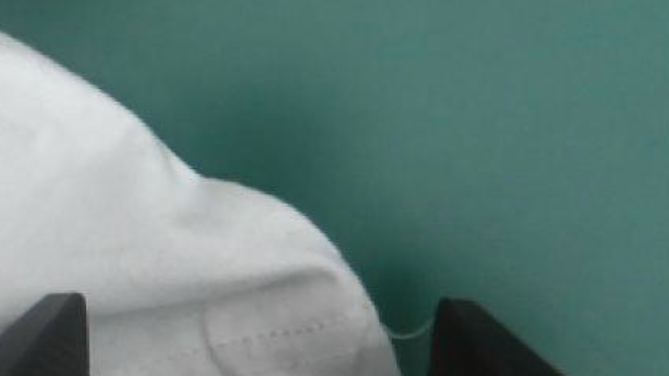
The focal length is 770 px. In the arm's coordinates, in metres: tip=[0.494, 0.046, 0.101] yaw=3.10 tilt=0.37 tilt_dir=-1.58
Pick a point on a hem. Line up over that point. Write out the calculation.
Hem: at (292, 340)
Where the gripper would land: (259, 329)
Offset right in the picture ~ 0.006 m
Offset up in the picture ~ -0.002 m
Picture right, in the arm's axes = (cos(yaw), sin(yaw)) = (cos(3.10), sin(3.10)) = (-0.999, 0.042)
Picture up, in the arm's axes = (-sin(yaw), cos(yaw)) = (-0.042, -0.999)
Move = offset right * picture right + offset up * picture up = 0.006 * (-0.999, 0.042) + (-0.002) * (-0.042, -0.999) = (-0.006, 0.002) m
Target = tip + move = (0.494, 0.046) + (-0.006, 0.002) = (0.488, 0.048) m
Length of the move = sqrt((-0.006)**2 + 0.002**2) = 0.006 m
Lined up already (within 0.02 m)? 0.006 < 0.02, so yes
